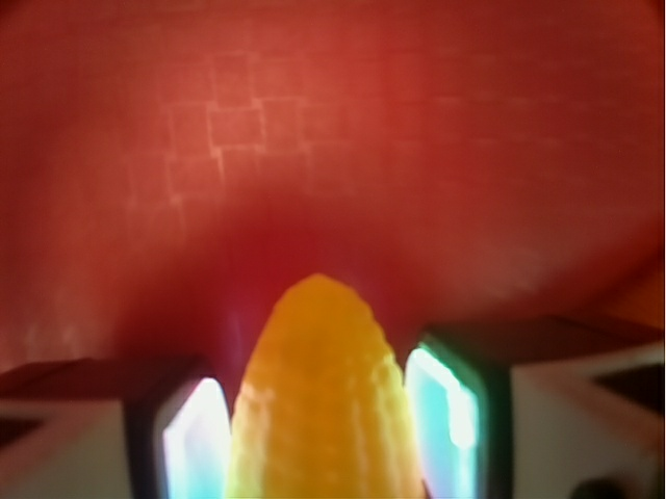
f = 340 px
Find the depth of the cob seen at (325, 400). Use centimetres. Around 6.0 centimetres.
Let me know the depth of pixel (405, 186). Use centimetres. Around 7.1 centimetres.
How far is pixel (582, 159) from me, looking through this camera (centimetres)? Around 7.5 centimetres.
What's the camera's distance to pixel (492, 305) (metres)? Around 0.078 metres.
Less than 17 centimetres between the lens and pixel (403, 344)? Yes.
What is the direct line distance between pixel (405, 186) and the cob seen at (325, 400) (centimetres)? Around 4.5 centimetres.
